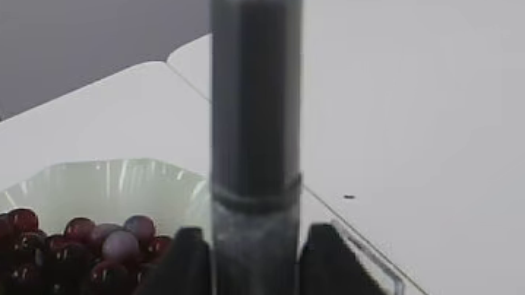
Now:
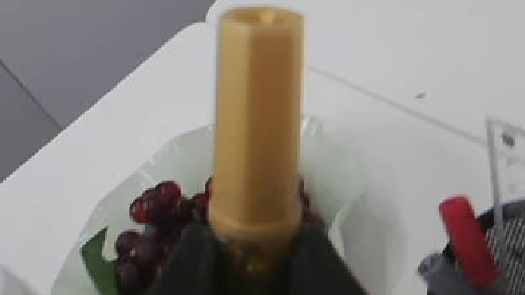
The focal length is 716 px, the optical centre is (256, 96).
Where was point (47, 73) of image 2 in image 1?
[10, 79]
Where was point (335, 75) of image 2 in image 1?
hidden
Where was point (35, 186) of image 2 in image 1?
out of view
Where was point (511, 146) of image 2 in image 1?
hidden
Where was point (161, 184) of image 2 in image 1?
[16, 211]
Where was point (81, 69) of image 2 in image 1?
[46, 85]
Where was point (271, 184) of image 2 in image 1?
moved
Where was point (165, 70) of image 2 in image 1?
[104, 99]
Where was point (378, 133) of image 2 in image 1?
hidden
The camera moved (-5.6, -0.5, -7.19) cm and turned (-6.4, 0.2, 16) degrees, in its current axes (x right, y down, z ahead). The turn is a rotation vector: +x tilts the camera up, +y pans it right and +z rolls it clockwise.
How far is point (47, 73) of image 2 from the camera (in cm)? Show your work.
Same point in image 1: (10, 79)
Lens distortion: small
Corrected for the turn = (10, 79) rotated by (6.4, -0.2, -16) degrees = (0, 69)
Disparity in x = 0 - 47 = -47 px
Pixels from centre = 0 - 256 = -256 px
Depth = (focal length * move right - pixels from centre * move ahead) / disparity = (716 * (-5.6) - (-256) * (-7.19)) / (-47) = (-4009.6 - 1840.64) / (-47) = -5850.24 / (-47) = 124.5 cm
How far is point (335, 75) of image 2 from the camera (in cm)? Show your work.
Same point in image 1: hidden, so can't triangulate
Depth by eye: about 59.3 cm
